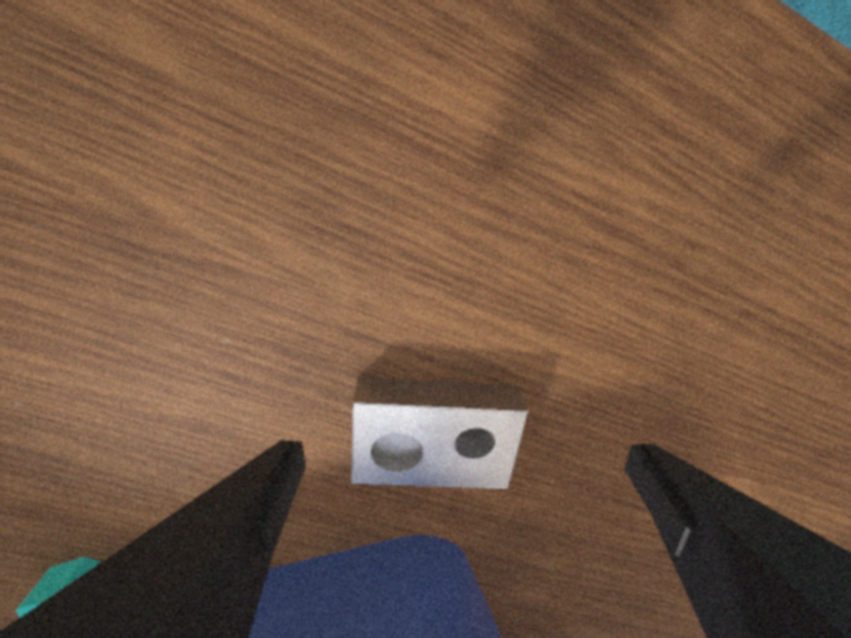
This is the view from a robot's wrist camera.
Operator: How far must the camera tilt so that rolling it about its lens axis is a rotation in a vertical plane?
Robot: Approx. 64°.
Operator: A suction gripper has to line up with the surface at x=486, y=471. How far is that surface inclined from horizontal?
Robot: Approx. 0°.
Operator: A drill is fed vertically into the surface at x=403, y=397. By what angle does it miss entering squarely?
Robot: Approx. 88°.
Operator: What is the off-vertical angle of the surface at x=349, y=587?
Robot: Approx. 0°.
